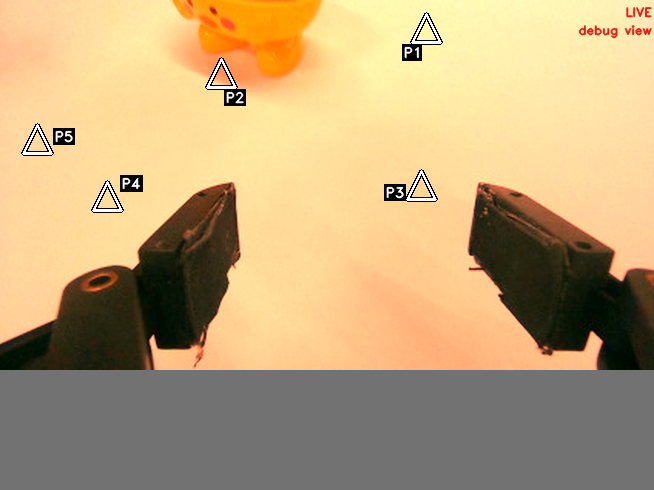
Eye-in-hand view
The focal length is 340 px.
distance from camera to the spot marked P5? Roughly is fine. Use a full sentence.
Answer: The distance from the camera to the spot marked P5 is 0.22 m.
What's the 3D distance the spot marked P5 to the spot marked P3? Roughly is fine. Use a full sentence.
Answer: The distance separating the spot marked P5 and the spot marked P3 is roughly 0.25 m.
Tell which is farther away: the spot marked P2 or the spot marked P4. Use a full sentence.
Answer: When the spot marked P2 and the spot marked P4 are compared by camera distance, the farther is the spot marked P2.
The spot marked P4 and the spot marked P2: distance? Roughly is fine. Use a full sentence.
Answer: The distance of the spot marked P4 from the spot marked P2 is about 0.11 m.
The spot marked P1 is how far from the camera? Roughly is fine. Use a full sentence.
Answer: The distance between the lens and the spot marked P1 is 0.25 m.
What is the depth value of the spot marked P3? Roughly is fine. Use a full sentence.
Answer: The range from the camera to the spot marked P3 is 0.18 m.
